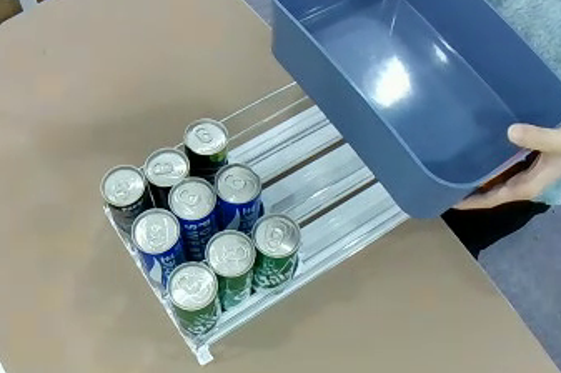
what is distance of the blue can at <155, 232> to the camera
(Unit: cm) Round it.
about 63 centimetres

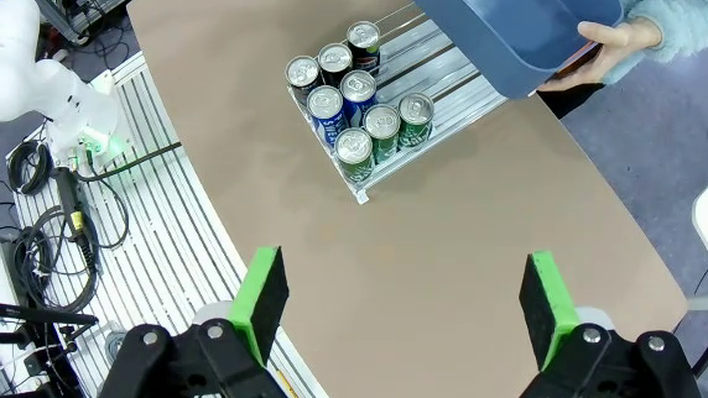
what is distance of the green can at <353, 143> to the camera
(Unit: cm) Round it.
about 61 centimetres

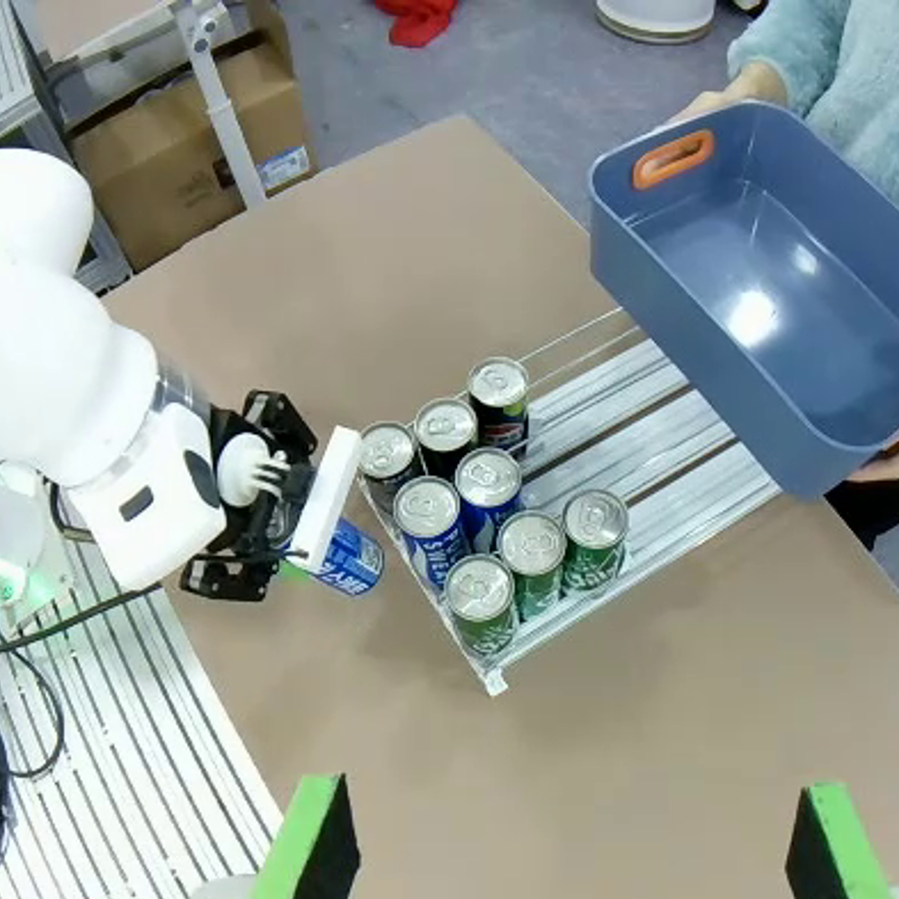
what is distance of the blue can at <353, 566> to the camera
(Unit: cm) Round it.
about 61 centimetres

